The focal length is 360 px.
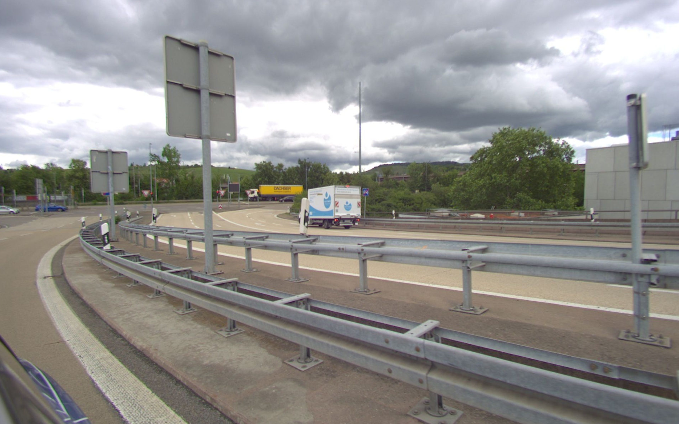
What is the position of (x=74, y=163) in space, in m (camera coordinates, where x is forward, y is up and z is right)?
(78.20, 10.52, -59.02)

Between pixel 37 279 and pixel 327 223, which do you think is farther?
pixel 327 223

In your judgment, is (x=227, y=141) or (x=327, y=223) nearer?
(x=227, y=141)

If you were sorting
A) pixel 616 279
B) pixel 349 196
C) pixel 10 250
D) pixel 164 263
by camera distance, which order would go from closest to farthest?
pixel 616 279 < pixel 164 263 < pixel 10 250 < pixel 349 196

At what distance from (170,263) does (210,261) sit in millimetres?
804

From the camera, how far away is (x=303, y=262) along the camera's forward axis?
798 cm

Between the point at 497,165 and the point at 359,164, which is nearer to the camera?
the point at 497,165

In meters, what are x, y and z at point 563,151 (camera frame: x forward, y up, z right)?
(50.12, 8.20, 31.16)

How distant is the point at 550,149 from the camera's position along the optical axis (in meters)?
50.8

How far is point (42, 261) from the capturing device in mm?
11721

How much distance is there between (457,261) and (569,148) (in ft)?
185

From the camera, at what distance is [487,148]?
59379 mm

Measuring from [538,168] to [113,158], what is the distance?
5068 centimetres

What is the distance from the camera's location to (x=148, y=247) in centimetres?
1168

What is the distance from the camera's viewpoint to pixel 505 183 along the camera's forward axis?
2004 inches

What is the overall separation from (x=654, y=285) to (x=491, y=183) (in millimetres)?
53470

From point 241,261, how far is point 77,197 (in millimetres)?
90400

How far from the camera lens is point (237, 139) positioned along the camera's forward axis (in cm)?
652

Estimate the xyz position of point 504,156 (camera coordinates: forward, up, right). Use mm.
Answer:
(52351, 7815, 24104)

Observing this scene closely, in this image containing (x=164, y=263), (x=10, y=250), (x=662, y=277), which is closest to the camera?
(x=662, y=277)

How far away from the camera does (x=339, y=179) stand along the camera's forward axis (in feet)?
224

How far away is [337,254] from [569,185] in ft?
188

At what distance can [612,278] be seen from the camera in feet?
10.1
